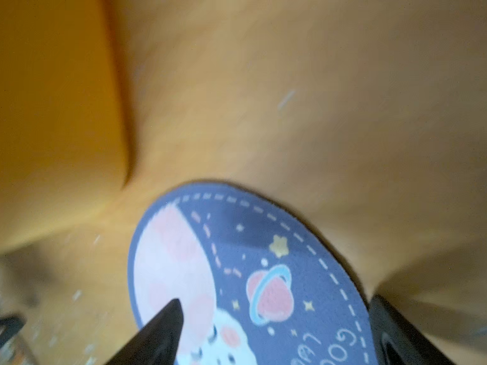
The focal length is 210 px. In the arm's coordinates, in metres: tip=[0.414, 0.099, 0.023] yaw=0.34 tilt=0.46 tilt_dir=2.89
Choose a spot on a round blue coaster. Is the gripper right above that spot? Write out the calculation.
Round blue coaster: pixel (223, 252)
Going straight down, the gripper lands at: (280, 288)
Error right in the image: about -0.034 m
Error up in the image: about 0.012 m
Image right, in the arm's axes = (cos(yaw), sin(yaw)) = (cos(0.34), sin(0.34)) = (0.943, 0.333)
Image up, in the arm's axes = (-sin(yaw), cos(yaw)) = (-0.333, 0.943)
Move = error right * image right + error up * image up = -0.034 * (0.943, 0.333) + 0.012 * (-0.333, 0.943) = (-0.036, 0.000) m
New position = tip + move = (0.414, 0.099) + (-0.036, 0.000) = (0.378, 0.099) m
Length of the move = sqrt((-0.036)^2 + 0.000^2) = 0.036 m
Lined up (within 0.02 m)? 0.036 >= 0.02, so no
